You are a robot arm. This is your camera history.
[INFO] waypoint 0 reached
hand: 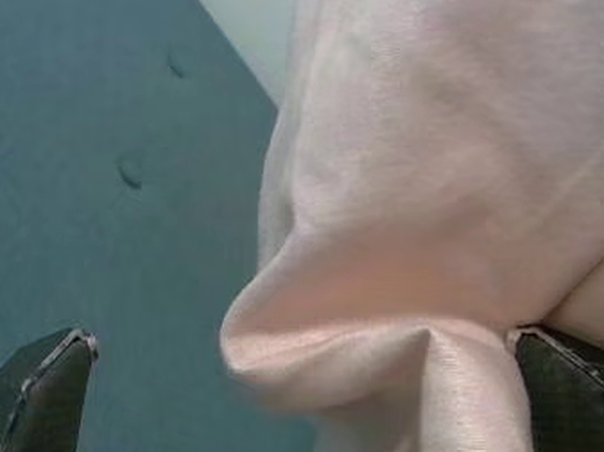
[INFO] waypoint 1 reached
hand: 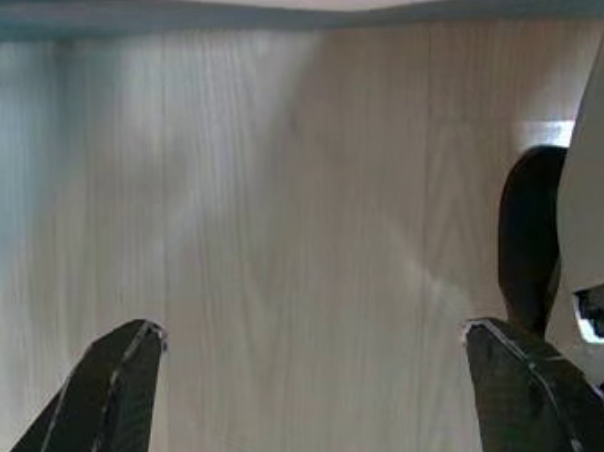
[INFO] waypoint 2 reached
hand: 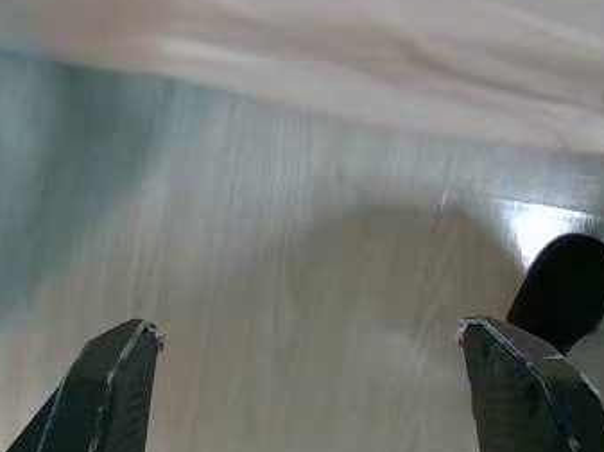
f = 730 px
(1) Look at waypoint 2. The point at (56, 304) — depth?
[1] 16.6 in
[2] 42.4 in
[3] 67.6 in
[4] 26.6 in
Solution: 4
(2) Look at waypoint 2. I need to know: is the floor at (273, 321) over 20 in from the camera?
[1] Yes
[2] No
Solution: 1
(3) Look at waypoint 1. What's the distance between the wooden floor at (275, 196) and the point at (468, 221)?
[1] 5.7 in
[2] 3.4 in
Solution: 1
